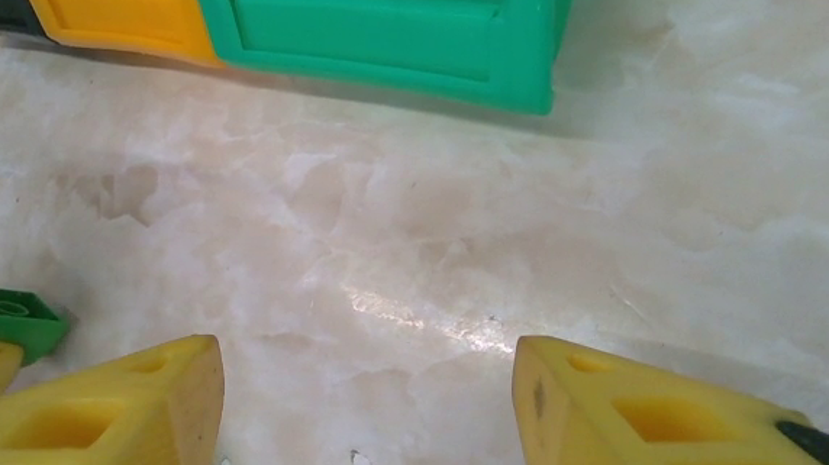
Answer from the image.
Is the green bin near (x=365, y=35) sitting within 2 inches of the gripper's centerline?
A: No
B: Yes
B
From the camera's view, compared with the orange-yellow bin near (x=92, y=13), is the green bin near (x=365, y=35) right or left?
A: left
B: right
B
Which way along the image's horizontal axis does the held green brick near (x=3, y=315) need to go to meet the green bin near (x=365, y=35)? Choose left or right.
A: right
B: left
A
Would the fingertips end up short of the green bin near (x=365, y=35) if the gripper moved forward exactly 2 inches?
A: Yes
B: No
A
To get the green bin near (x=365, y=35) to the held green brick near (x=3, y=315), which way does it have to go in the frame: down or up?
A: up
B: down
B
